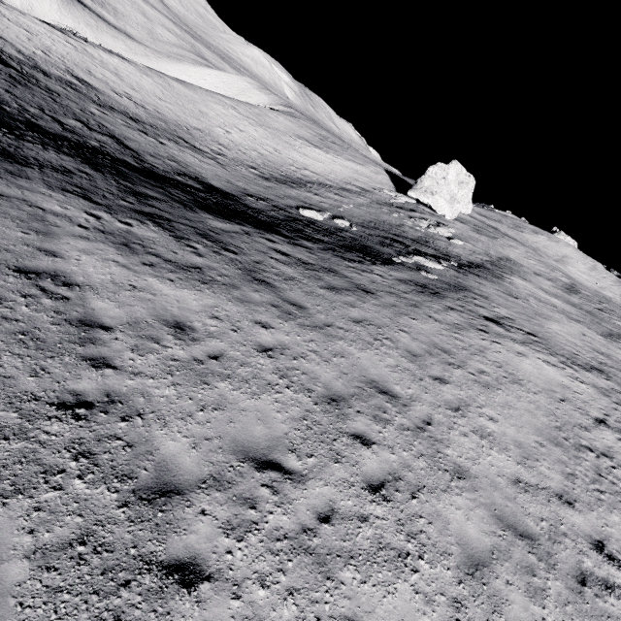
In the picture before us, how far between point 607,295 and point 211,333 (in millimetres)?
85503

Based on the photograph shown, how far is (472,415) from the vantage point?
927 centimetres

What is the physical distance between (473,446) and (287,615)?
6.17 metres

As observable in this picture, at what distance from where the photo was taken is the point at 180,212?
45.9 feet

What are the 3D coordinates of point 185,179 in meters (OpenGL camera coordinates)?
(-7.75, 8.17, -19.30)

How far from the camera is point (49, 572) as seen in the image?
378 cm

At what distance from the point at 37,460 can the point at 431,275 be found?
59.6 feet

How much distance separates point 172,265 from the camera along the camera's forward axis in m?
9.95

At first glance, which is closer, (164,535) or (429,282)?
(164,535)

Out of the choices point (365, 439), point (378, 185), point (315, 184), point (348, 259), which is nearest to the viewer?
point (365, 439)

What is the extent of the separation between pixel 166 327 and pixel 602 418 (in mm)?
15852

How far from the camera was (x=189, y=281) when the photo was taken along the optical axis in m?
9.54

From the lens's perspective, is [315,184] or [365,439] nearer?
[365,439]

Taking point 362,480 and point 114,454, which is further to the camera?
point 362,480

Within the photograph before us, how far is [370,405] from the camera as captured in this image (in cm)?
816

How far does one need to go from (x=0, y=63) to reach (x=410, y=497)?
3372cm

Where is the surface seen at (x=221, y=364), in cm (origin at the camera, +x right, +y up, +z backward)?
(-211, -128, -739)

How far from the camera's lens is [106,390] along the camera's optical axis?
230 inches

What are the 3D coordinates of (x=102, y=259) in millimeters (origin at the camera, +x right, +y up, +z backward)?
(-5918, 1448, -8828)

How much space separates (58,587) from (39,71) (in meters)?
34.2

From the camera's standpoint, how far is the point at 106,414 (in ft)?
18.0

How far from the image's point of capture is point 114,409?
5621 millimetres

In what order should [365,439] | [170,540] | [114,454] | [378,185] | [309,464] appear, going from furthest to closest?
[378,185] → [365,439] → [309,464] → [114,454] → [170,540]
